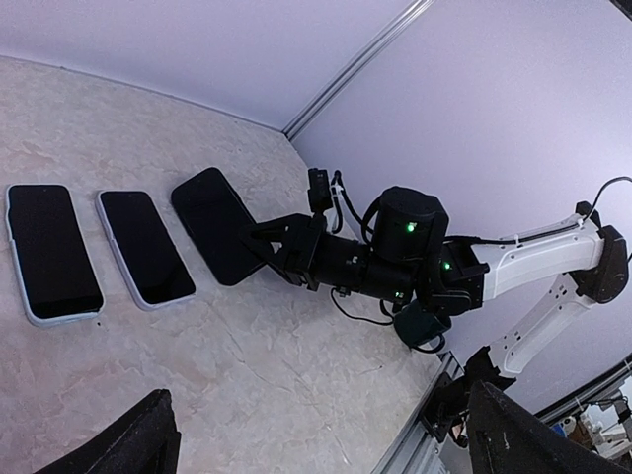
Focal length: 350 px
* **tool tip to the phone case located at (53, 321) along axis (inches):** 4
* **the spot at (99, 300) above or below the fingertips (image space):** above
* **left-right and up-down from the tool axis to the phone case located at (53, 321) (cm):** left: 21, then down: 7
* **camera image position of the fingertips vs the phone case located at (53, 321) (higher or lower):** lower
